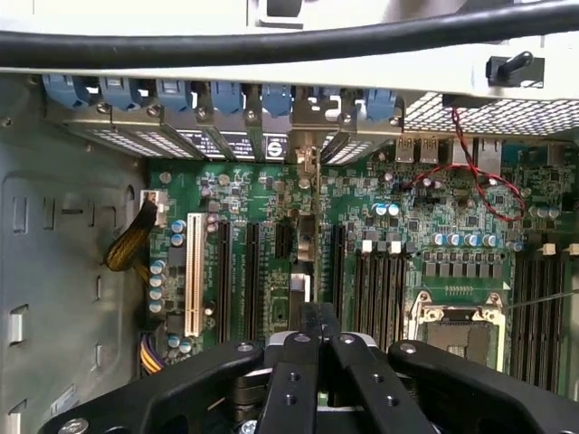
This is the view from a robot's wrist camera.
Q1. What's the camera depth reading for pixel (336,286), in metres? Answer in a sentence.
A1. Pixel (336,286) appears at a camera distance of 0.257 m.

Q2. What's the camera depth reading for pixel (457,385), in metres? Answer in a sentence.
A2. Pixel (457,385) appears at a camera distance of 0.092 m.

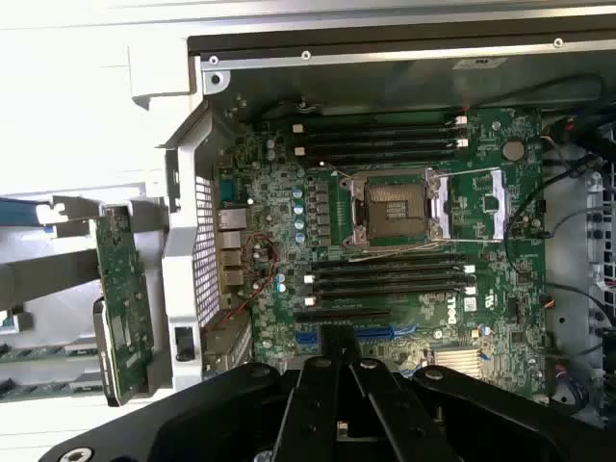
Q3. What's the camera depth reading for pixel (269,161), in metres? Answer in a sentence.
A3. Pixel (269,161) appears at a camera distance of 0.355 m.

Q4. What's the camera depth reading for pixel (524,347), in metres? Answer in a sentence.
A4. Pixel (524,347) appears at a camera distance of 0.363 m.

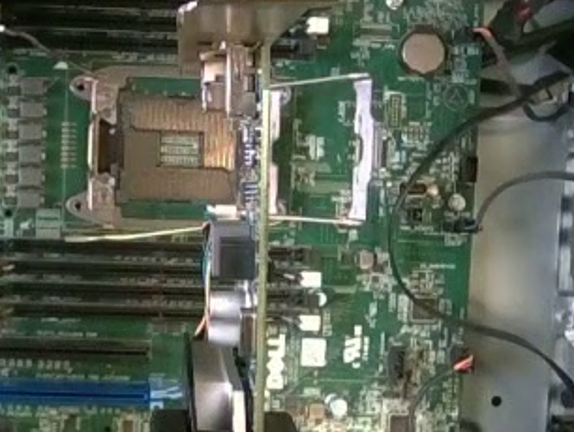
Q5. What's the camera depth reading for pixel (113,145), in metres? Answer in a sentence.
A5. Pixel (113,145) appears at a camera distance of 0.336 m.

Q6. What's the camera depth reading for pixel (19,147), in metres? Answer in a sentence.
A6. Pixel (19,147) appears at a camera distance of 0.327 m.

